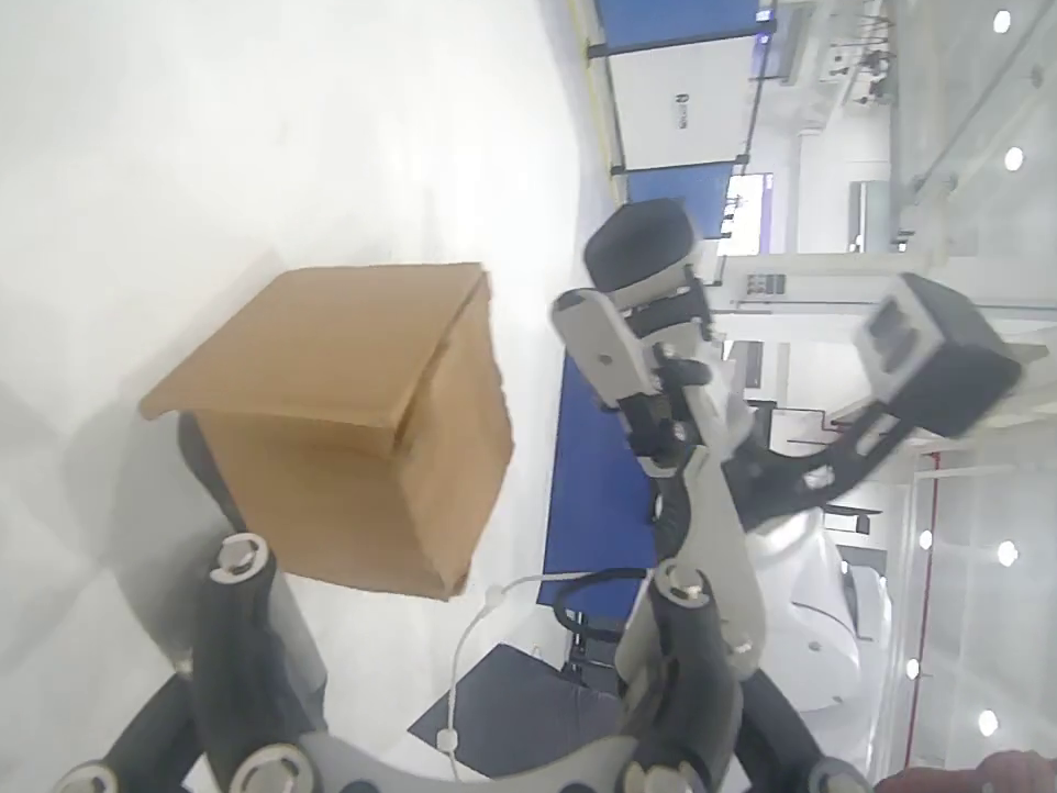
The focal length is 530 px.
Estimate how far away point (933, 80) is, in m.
4.60
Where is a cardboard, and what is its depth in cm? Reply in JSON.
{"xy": [347, 406], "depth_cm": 12.8}
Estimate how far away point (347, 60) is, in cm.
22.4
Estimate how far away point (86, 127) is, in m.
0.13
